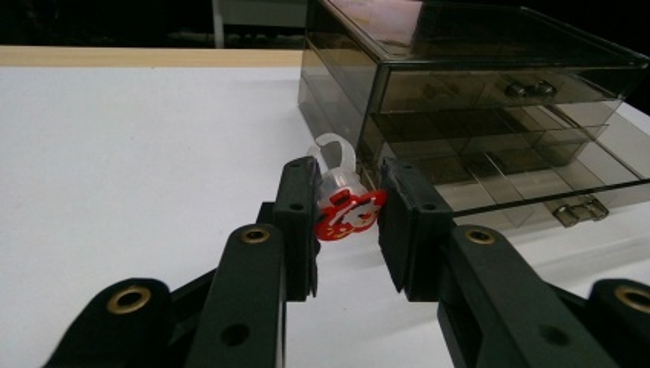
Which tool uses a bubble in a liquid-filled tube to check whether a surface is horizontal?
A spirit level

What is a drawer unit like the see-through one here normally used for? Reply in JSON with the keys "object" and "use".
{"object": "drawer unit", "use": "storing and organising small items"}

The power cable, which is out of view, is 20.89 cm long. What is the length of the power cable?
The power cable is 20.89 cm long.

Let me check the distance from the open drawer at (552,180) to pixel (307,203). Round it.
~29 centimetres.

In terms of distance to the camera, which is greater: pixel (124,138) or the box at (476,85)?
Pixel (124,138).

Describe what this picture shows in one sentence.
A black two-fingered gripper is around a small red and white item with a translucent hook, above a white surface beside a smoky see-through drawer unit.

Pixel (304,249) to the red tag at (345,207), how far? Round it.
~2 centimetres.

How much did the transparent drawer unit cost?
The photo can't tell us its price.

